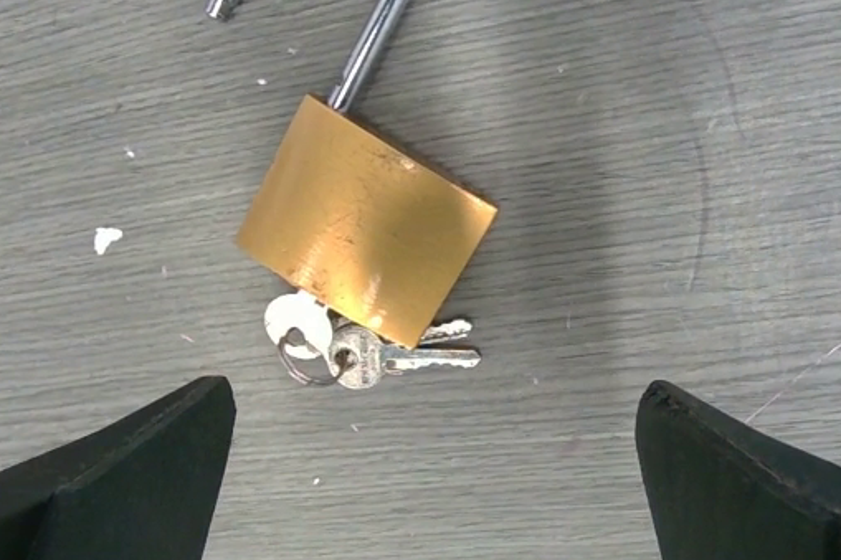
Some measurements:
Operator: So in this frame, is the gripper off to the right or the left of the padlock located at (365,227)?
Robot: right
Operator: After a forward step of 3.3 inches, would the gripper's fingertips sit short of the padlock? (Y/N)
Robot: N
